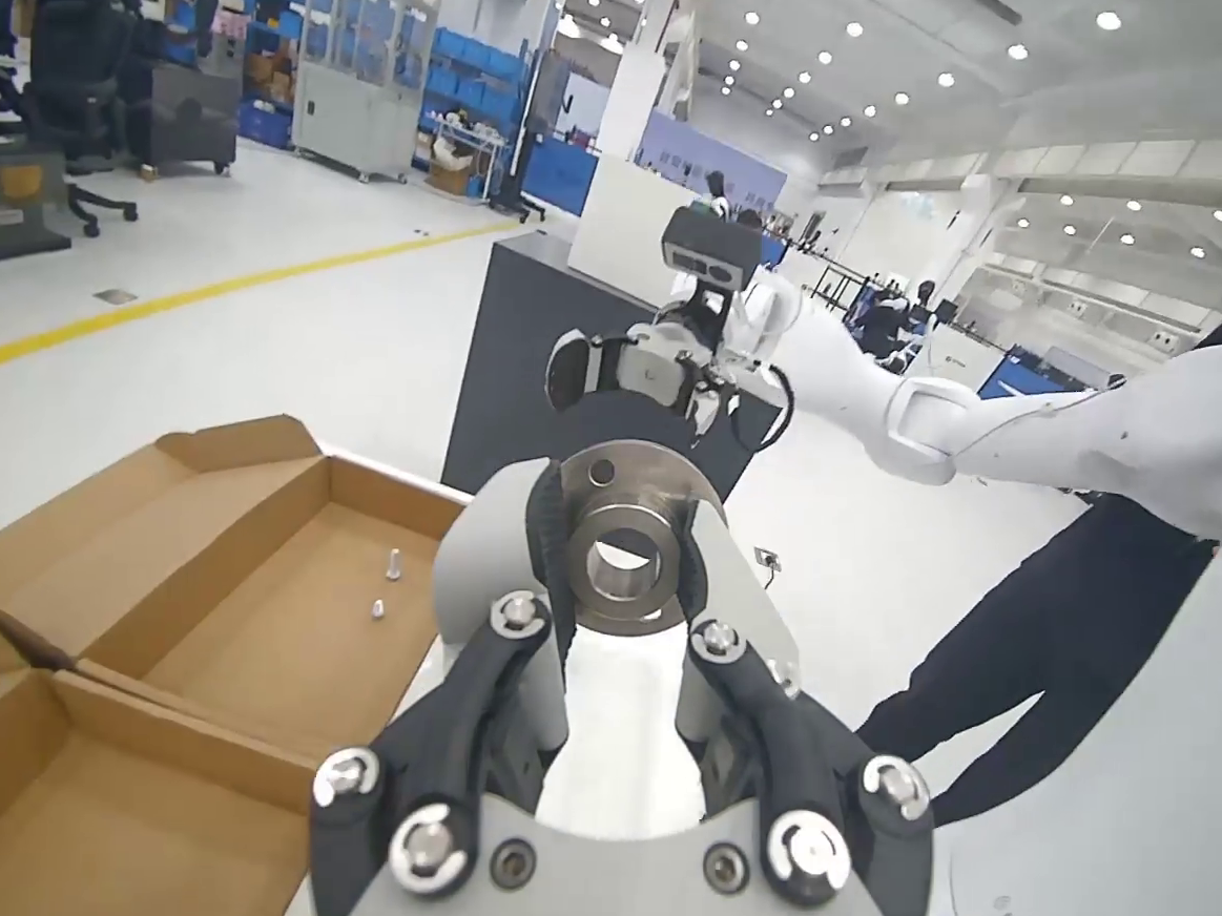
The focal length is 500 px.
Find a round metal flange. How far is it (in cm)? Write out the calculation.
Pixel: (628, 495)
Edges: (639, 440), (652, 634)
Size in pixels = √((652 - 639)² + (634 - 440)²) = 194 px
Actual size ≈ 5.3 cm
Distance from the camera = focal length · actual size / size in pixels = 500 · 5.3 / 194 = 13.7 cm
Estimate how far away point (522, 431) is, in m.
1.277
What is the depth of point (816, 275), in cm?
618.6
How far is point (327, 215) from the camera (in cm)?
370.8
